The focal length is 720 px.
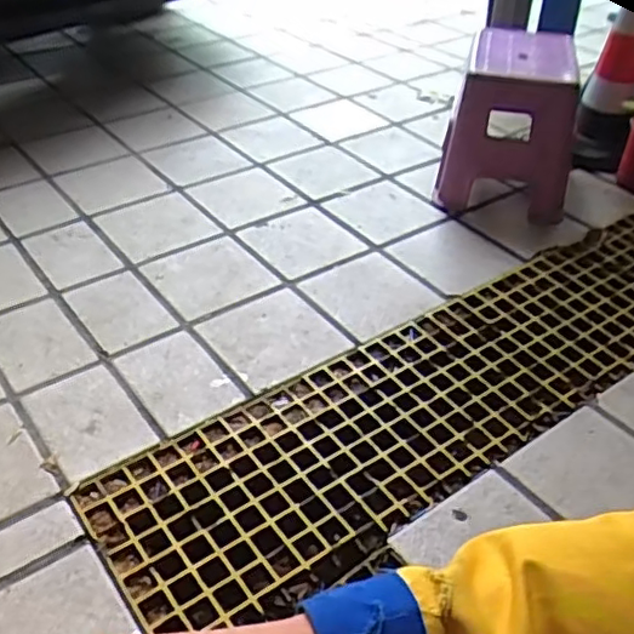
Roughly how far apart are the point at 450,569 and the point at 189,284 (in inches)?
42.08

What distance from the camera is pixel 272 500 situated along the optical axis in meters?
0.95

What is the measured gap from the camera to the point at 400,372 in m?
1.15

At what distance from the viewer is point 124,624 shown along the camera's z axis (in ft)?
2.69

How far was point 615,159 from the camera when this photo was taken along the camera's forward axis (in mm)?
1650

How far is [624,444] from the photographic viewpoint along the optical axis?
105.2 centimetres

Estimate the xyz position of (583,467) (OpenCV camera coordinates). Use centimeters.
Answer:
(37.9, 21.4, 101.3)

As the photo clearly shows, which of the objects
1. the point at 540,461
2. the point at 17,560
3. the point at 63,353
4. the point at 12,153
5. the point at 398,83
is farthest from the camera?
the point at 398,83

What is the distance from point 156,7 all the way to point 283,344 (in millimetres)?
1897

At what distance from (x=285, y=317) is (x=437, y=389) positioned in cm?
30.4

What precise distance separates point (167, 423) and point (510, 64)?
1045 mm

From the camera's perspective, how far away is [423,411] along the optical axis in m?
1.09

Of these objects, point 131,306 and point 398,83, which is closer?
point 131,306

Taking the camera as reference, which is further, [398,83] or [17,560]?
[398,83]

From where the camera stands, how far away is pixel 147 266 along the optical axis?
1400 mm

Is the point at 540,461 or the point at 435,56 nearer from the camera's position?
the point at 540,461

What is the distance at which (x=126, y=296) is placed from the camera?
1.29 metres

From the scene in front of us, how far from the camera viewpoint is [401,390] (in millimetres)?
1116

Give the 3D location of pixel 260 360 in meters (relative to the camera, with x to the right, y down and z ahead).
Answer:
(-0.093, 0.071, 1.167)

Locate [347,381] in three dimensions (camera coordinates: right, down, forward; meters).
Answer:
(0.048, 0.103, 1.143)

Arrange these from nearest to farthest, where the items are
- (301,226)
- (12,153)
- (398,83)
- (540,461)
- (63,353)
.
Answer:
1. (540,461)
2. (63,353)
3. (301,226)
4. (12,153)
5. (398,83)

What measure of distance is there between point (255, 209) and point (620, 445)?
0.88 meters

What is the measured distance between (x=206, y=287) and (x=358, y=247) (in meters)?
0.32
